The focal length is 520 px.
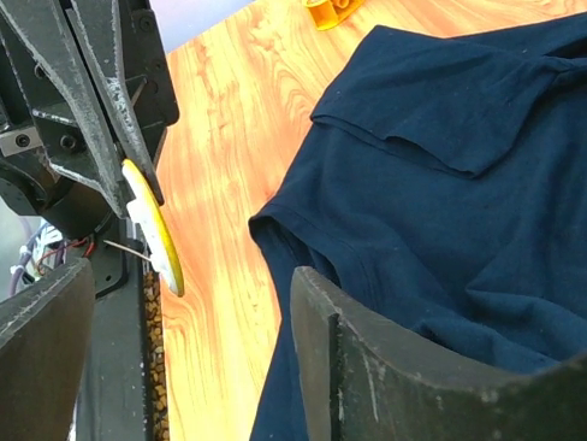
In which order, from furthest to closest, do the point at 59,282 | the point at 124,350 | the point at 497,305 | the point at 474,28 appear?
the point at 474,28, the point at 124,350, the point at 497,305, the point at 59,282

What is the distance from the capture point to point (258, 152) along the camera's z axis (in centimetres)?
48.3

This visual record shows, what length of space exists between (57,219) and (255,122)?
0.21m

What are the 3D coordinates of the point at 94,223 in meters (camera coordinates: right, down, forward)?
(-0.196, 0.003, 0.484)

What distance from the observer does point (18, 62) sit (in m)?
0.18

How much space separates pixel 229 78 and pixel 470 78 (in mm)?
279

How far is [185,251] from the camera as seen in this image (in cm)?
44.5

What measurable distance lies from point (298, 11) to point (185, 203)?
10.90 inches

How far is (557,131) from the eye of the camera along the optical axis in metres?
0.35

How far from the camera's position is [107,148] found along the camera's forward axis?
14.9cm

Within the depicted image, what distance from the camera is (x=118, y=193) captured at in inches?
5.87

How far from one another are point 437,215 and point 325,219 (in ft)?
0.25

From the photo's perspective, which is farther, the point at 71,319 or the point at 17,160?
the point at 17,160

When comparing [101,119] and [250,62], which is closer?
[101,119]

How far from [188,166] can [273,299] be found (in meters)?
0.20

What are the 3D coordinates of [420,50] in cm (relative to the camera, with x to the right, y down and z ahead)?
(9.7, -13.3, 41.9)

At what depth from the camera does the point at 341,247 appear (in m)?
0.34

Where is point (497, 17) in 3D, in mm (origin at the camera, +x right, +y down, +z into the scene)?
(167, -169, 457)

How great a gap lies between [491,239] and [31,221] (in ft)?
1.62

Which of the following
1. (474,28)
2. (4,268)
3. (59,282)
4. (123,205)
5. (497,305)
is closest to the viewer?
(59,282)

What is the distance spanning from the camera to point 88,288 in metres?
0.13

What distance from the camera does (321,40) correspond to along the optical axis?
54.7 cm

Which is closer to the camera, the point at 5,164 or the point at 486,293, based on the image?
the point at 486,293
